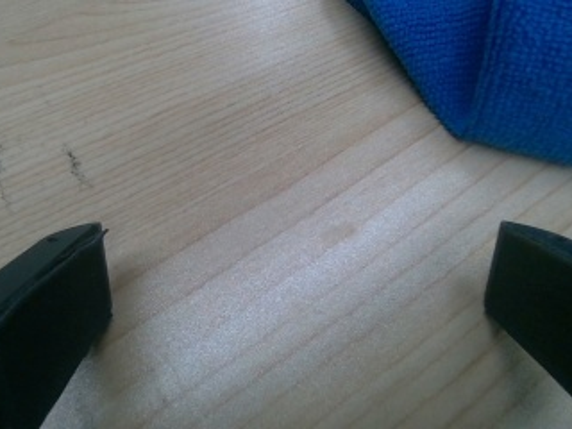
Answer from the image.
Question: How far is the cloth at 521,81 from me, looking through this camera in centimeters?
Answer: Relative to the camera, the cloth at 521,81 sits at a depth of 10.8 cm.

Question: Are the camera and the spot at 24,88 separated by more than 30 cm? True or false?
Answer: false

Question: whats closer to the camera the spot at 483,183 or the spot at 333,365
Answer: Of the spot at 483,183 and the spot at 333,365, the one in front from the camera's view is the spot at 333,365.

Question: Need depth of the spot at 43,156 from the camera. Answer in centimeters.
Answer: The depth of the spot at 43,156 is 11.1 cm.

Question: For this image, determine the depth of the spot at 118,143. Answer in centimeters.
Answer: From the lens, the spot at 118,143 is about 11.5 cm away.

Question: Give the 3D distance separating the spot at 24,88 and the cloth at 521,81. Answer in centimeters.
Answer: Taking depth into account, the spot at 24,88 and the cloth at 521,81 are 15.1 cm apart.

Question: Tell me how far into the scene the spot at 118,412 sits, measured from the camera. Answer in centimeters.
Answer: The z-distance from the camera to the spot at 118,412 is 8.3 cm.

